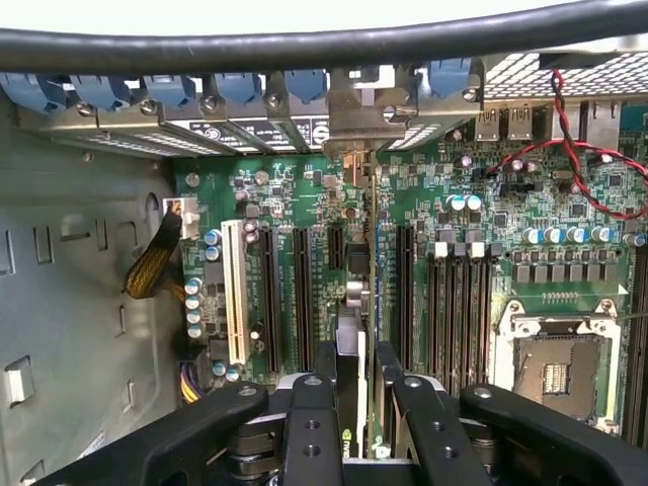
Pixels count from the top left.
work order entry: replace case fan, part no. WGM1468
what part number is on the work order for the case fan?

the part number is WGM1468.

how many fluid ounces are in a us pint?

16 fluid ounces

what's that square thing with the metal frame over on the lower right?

it's an empty processor socket.

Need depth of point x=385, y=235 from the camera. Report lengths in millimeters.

Approx. 239 millimetres

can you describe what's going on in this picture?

a black gripper is reaching into an open computer case and seems to be holding a thin card upright over a green circuit board. there are expansion slots, memory slots and a bunch of small capacitors around it. a thick black cable runs across the top and a twisted red and black wire hangs on the right.

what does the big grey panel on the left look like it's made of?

it looks like sheet metal.

